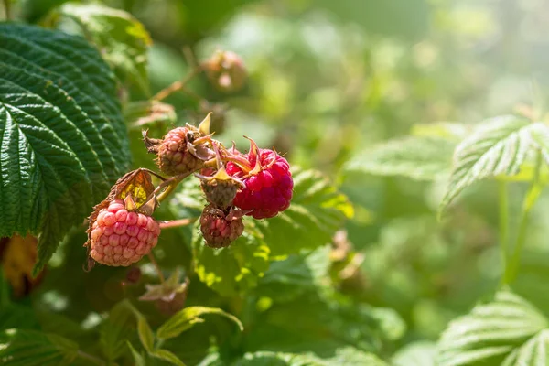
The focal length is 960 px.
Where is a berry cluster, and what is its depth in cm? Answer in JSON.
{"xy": [182, 161], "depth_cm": 24.7}
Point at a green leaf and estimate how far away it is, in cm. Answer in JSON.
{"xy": [269, 233], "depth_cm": 29.0}
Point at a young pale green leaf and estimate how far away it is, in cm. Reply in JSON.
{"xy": [407, 158], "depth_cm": 35.9}
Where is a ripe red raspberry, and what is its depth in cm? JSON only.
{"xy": [122, 235], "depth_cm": 24.0}
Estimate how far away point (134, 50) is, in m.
0.326
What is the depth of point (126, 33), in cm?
32.8
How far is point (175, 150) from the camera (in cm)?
24.6
